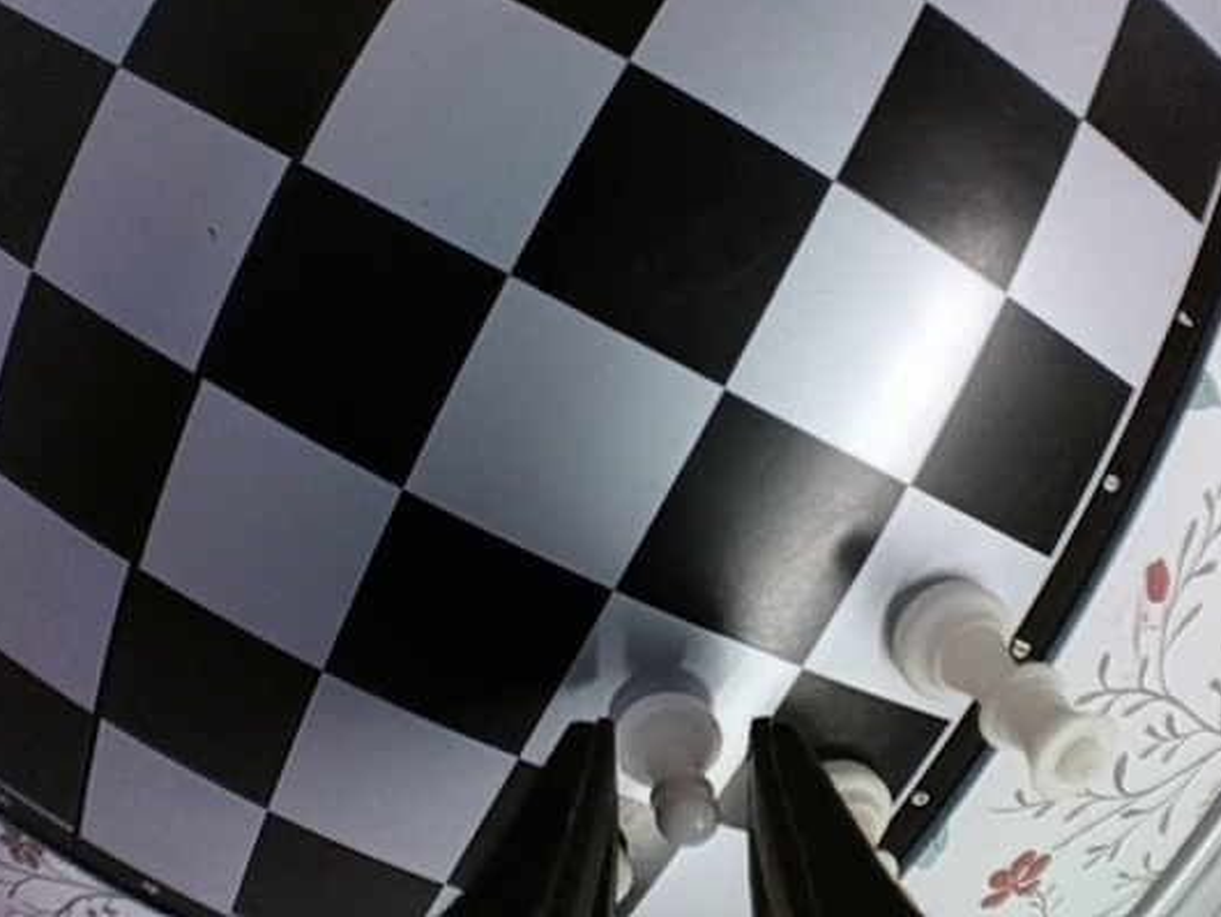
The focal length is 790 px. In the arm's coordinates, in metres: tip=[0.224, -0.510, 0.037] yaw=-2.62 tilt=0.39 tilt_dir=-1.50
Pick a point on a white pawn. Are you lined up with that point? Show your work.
White pawn: at (671, 731)
Spot straight below the gripper: (683, 751)
Gap right in the picture ≈ -0.001 m
Gap up in the picture ≈ -0.002 m
Picture right, in the arm's axes = (cos(yaw), sin(yaw)) = (cos(-2.62), sin(-2.62)) = (-0.867, -0.498)
Picture up, in the arm's axes = (-sin(yaw), cos(yaw)) = (0.498, -0.867)
Move = gap right × picture right + gap up × picture up = -0.001 × (-0.867, -0.498) + (-0.002) × (0.498, -0.867) = (0.000, 0.002) m
Target = tip + move = (0.224, -0.510) + (0.000, 0.002) = (0.224, -0.508) m
Distance to move = √(0.000² + 0.002²) = 0.002 m
Lined up (within 0.02 m)? 0.002 < 0.02, so yes
